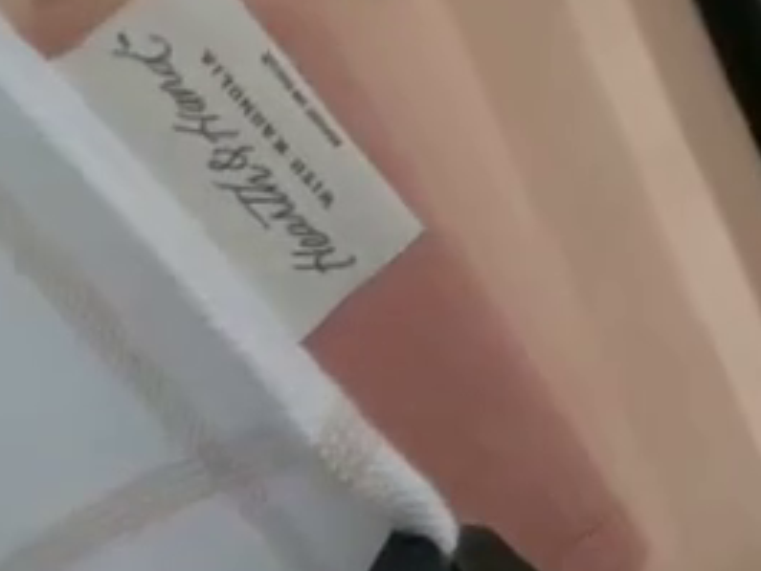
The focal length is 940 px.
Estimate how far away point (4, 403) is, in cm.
15.7
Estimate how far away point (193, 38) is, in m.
0.191
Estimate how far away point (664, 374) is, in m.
0.231
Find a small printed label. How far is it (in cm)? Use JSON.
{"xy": [251, 153], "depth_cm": 18.9}
